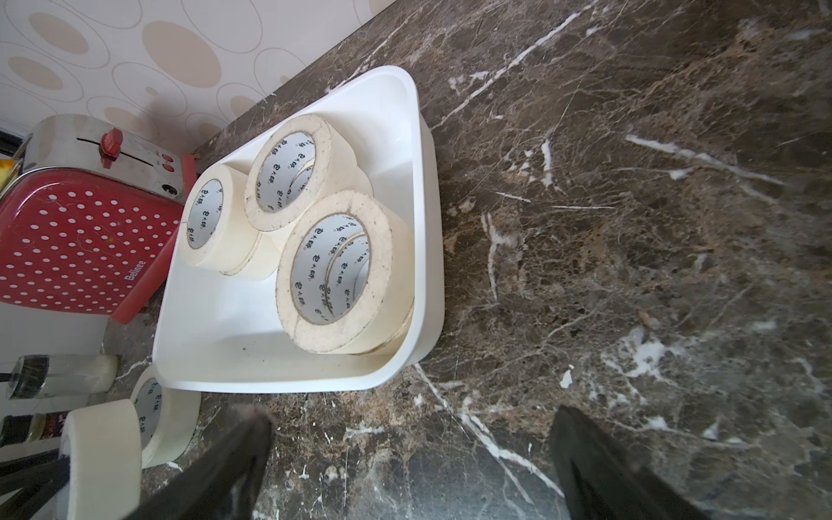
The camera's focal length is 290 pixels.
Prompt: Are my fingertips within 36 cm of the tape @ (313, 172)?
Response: yes

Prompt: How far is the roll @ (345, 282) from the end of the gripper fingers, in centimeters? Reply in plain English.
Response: The straight-line distance between the gripper tips and the roll @ (345, 282) is 19.7 cm.

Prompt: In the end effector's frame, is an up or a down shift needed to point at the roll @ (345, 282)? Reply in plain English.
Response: For pointing at the roll @ (345, 282), the required vertical shift in the tool frame is down.

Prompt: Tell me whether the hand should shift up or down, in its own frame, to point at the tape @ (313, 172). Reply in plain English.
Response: In gripper coordinates, the vertical direction toward the tape @ (313, 172) is up.

